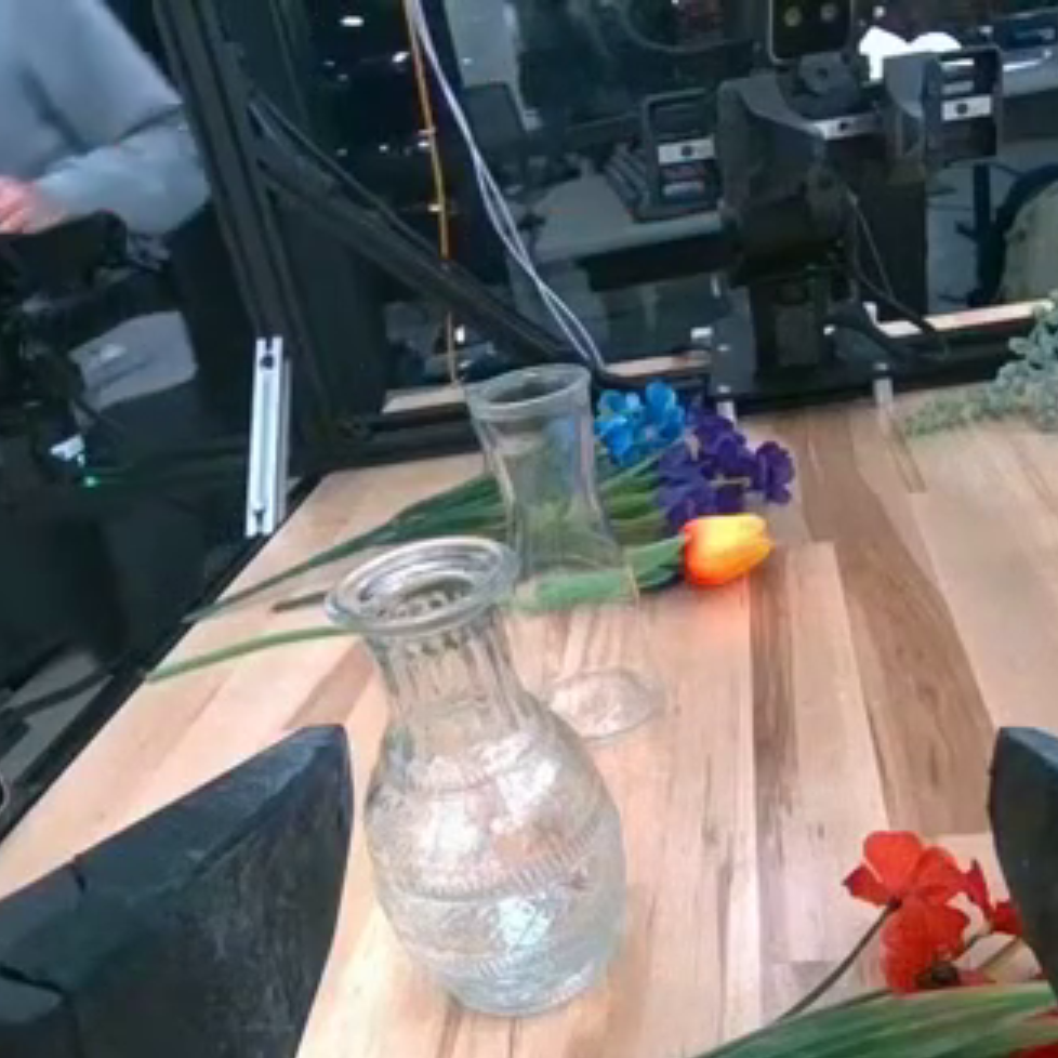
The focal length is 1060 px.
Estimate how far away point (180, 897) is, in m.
0.070
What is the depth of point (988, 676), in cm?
41.9
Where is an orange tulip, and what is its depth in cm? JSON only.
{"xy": [731, 546], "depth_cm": 52.0}
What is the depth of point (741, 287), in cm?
73.9
